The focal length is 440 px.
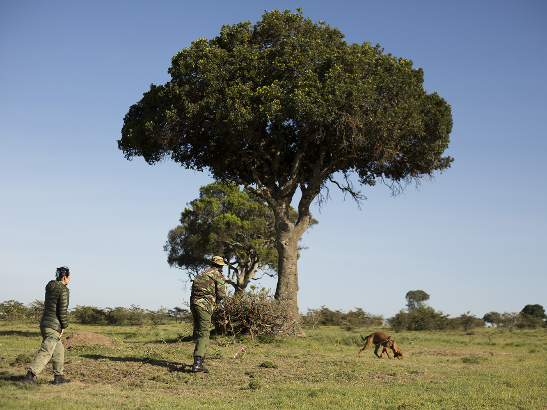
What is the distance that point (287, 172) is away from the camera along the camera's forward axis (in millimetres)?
19506

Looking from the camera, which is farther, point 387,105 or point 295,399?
point 387,105

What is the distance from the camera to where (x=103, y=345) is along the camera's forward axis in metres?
11.5

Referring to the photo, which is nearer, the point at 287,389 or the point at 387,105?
the point at 287,389

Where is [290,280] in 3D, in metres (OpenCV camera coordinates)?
(0.67, 2.92, 16.88)

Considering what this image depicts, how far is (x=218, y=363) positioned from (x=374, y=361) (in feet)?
14.0

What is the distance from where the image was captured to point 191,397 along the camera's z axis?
6946mm

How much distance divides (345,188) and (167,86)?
8.81 metres

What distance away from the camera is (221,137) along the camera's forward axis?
17974 millimetres

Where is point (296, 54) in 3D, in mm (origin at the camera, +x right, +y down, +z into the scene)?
(832, -5521, 15953)

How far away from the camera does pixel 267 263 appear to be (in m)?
36.6

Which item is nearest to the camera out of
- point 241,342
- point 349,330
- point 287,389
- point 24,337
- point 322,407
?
point 322,407

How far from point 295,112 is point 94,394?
10.9 meters

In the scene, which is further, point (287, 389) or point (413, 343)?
point (413, 343)

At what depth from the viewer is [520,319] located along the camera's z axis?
3515 cm

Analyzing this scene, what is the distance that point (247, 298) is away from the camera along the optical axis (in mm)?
13209

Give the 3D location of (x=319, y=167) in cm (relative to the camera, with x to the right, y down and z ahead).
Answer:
(194, -160, 1826)

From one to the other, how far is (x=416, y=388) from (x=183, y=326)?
75.7 feet

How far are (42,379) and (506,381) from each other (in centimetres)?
847

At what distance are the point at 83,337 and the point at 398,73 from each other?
14.3 meters

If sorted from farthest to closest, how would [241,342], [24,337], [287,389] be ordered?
[24,337]
[241,342]
[287,389]

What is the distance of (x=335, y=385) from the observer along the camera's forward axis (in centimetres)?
799

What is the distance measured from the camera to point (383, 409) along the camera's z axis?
624 cm
